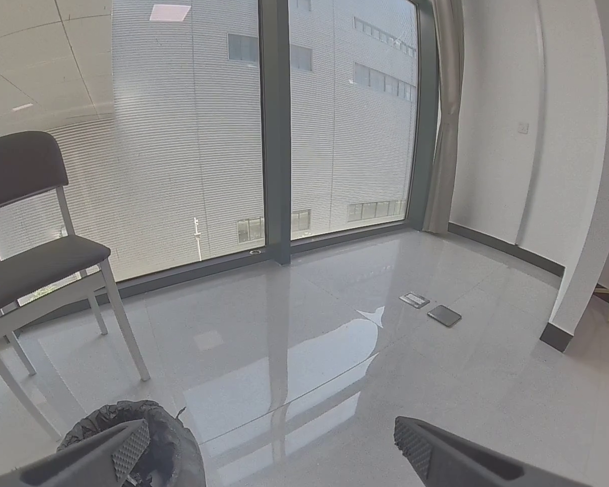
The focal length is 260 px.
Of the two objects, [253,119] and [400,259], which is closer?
[253,119]

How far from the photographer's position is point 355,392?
0.68m

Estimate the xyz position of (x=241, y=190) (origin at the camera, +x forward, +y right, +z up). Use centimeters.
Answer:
(142.9, -34.2, 29.9)

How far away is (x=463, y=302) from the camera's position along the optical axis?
1.21 m

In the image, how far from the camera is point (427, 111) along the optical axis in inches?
82.42

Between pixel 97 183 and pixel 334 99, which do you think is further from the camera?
pixel 334 99

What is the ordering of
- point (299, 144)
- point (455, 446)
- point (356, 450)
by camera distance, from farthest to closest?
1. point (299, 144)
2. point (356, 450)
3. point (455, 446)

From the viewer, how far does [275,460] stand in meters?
0.47

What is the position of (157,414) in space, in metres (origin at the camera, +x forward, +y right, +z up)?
(0.331, -0.244, -0.282)

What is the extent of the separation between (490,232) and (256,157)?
2.06 m

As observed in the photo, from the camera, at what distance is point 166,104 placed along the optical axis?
3.509ft

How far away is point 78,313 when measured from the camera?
0.92m

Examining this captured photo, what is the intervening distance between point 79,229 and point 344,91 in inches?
67.62

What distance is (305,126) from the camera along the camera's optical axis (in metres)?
1.53

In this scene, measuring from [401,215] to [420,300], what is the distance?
137.2 centimetres

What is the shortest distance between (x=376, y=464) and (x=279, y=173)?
50.91 inches

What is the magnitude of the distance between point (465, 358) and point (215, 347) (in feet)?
3.02

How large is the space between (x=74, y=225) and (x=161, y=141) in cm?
56.3

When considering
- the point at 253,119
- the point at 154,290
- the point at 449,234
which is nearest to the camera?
the point at 154,290

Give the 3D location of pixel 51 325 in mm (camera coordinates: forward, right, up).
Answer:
(815, -1158, -325)

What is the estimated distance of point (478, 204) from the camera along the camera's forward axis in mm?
2168

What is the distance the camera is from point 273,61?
120.7cm

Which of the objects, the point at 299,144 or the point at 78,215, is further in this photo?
the point at 299,144
